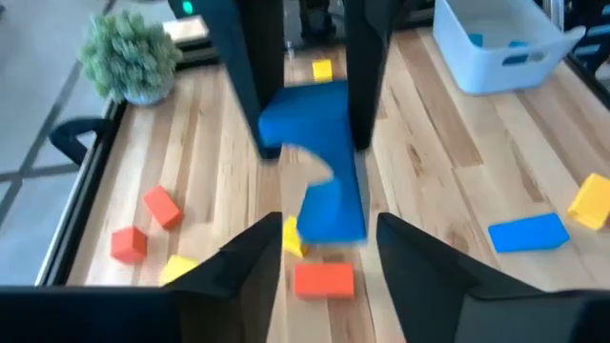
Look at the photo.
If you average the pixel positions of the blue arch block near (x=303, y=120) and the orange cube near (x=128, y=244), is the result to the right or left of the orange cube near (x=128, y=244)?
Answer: right
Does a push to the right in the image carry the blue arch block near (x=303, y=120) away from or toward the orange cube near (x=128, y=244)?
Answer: away from
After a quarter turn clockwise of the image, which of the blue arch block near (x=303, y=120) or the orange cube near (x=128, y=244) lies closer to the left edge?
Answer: the orange cube
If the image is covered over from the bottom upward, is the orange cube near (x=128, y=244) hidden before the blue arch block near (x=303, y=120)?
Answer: yes
